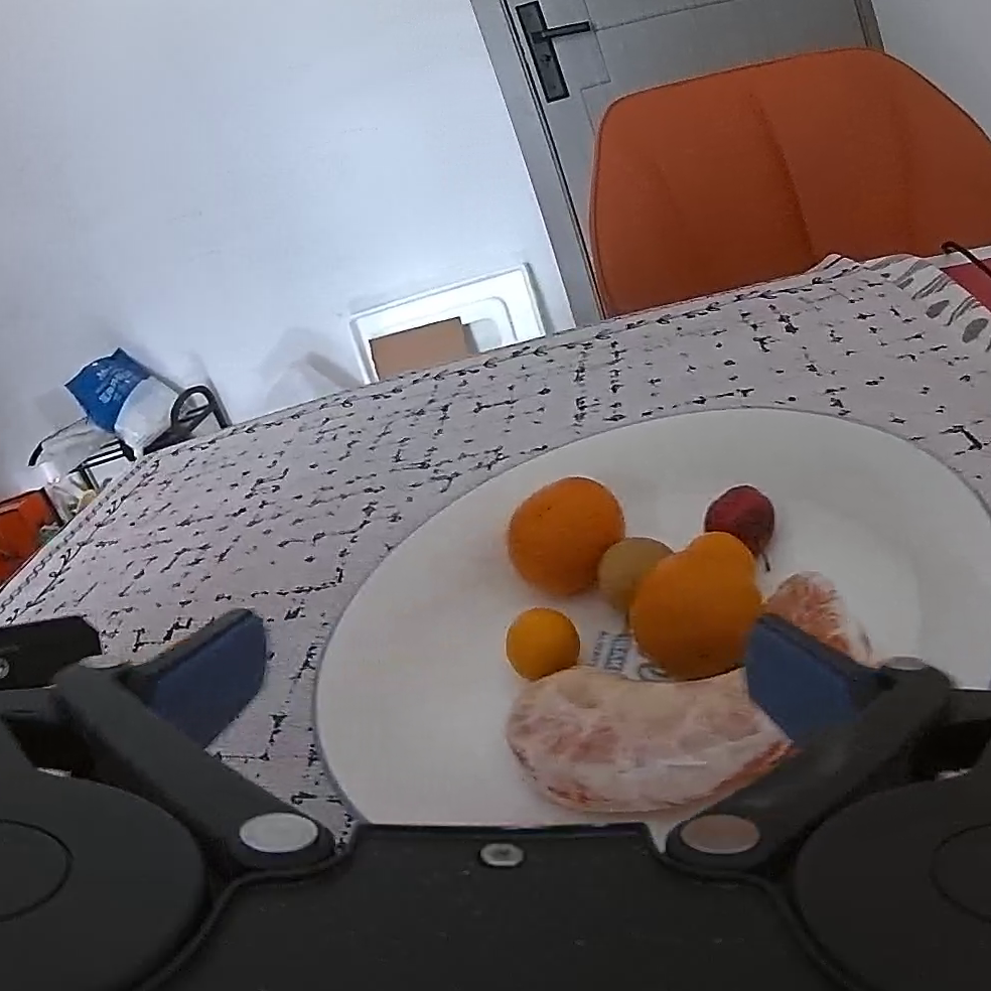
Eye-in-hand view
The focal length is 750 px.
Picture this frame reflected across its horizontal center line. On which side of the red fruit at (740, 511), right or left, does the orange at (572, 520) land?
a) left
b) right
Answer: a
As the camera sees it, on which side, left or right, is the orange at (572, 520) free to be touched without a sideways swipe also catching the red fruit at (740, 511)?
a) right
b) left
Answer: b
